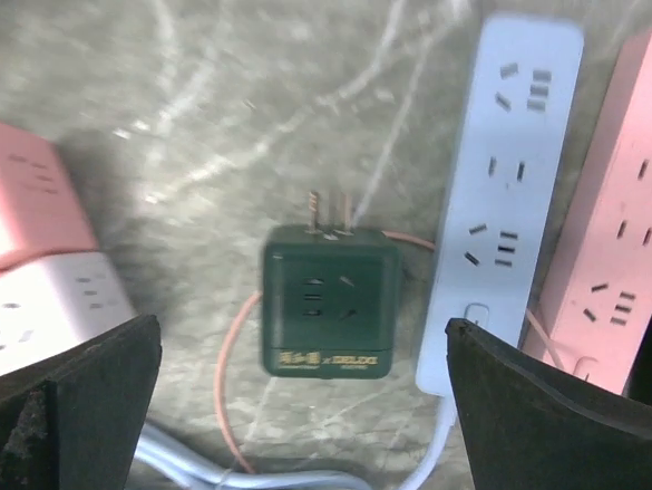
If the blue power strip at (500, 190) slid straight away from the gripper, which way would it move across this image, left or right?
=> right
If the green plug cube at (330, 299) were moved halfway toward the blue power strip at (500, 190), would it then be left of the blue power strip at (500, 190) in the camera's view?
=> yes
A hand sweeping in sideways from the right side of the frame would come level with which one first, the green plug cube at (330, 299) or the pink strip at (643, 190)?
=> the pink strip
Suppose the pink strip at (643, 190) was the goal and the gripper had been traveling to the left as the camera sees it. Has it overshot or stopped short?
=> overshot
